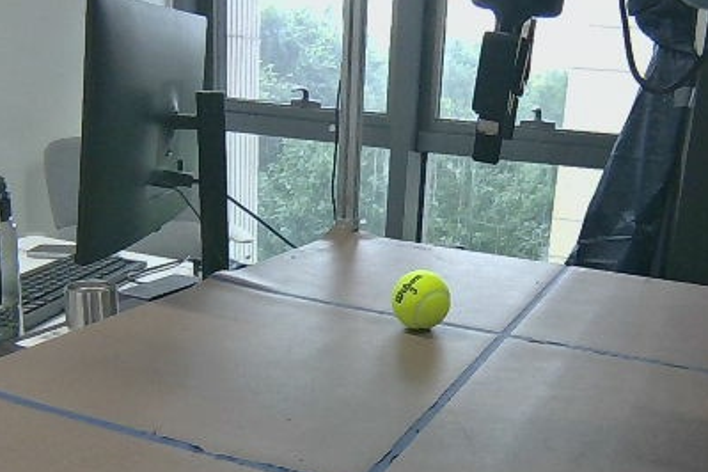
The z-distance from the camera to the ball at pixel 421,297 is 92 cm.
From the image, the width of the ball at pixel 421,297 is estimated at 6 cm.
